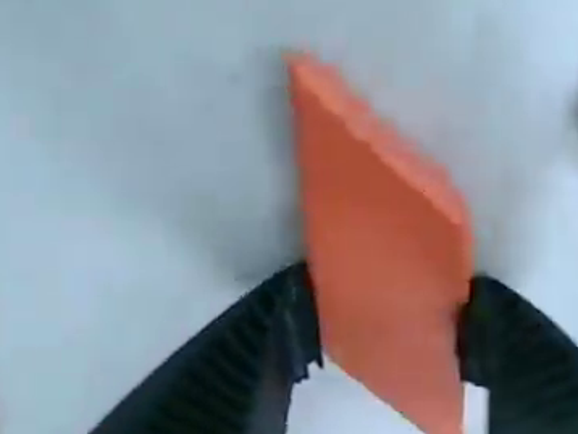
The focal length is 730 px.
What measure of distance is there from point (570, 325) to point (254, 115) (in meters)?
0.061

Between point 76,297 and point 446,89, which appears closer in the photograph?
point 446,89

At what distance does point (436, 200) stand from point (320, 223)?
0.063ft

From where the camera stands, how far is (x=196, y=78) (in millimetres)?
109

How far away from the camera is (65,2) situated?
108 mm

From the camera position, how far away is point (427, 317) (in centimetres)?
11.3

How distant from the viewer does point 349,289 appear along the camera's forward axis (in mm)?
115

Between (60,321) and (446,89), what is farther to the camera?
(60,321)

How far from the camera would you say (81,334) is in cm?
13.7

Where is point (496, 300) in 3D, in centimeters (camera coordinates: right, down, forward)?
(3.1, 1.3, 10.7)

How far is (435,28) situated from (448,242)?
0.030 m

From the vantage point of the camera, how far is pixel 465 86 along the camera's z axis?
10.1cm

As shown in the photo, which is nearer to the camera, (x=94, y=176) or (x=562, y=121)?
(x=562, y=121)

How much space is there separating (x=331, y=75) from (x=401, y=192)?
2.0cm

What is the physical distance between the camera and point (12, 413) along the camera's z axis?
0.149 meters

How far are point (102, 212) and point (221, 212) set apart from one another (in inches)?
0.78

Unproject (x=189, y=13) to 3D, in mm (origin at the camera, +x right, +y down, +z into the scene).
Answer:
(-14, -29, 105)

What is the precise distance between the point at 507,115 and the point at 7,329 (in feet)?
0.314

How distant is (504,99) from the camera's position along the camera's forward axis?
10.1 cm

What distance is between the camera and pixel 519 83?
3.91 inches

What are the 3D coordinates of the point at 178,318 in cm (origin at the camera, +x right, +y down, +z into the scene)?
(-1.9, 1.8, 13.1)
